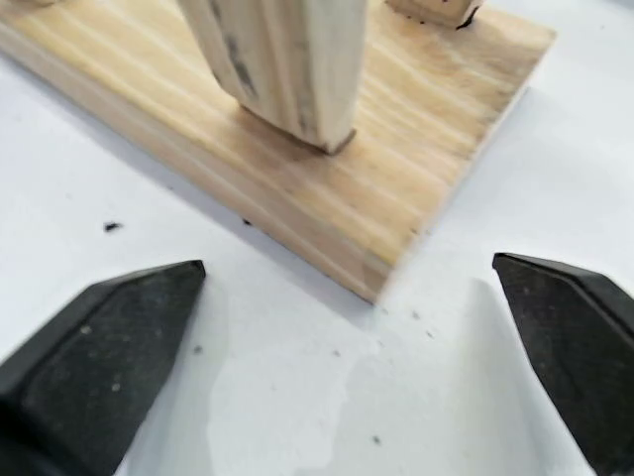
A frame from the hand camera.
From the lens, pixel (x=116, y=43) is about 0.109 m away.
The z-distance from the camera to pixel (x=477, y=230) is 0.118 m.
The 3D distance between pixel (x=321, y=383) and pixel (x=506, y=351) comes to 0.061 m.
Pixel (x=444, y=166) sits 0.093 m from the camera.
